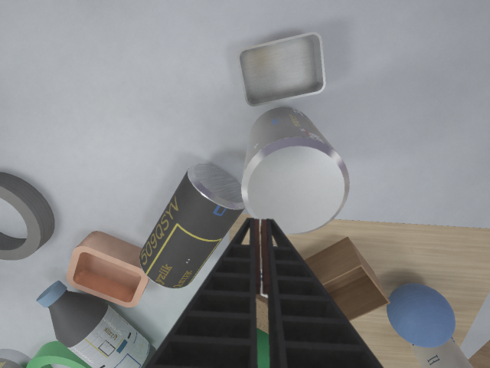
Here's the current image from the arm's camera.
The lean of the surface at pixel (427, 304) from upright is 25 degrees.
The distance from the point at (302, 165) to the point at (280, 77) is 13 centimetres.
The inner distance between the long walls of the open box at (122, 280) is 5 centimetres.
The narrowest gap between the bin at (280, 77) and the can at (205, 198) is 7 centimetres.
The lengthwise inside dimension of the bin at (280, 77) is 6 centimetres.
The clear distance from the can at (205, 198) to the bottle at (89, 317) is 12 centimetres.
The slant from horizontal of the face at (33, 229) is 0 degrees.
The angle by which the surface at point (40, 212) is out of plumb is 0 degrees.
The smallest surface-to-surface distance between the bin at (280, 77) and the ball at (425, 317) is 24 centimetres.
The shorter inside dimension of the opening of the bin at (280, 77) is 4 centimetres.
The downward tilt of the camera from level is 66 degrees.
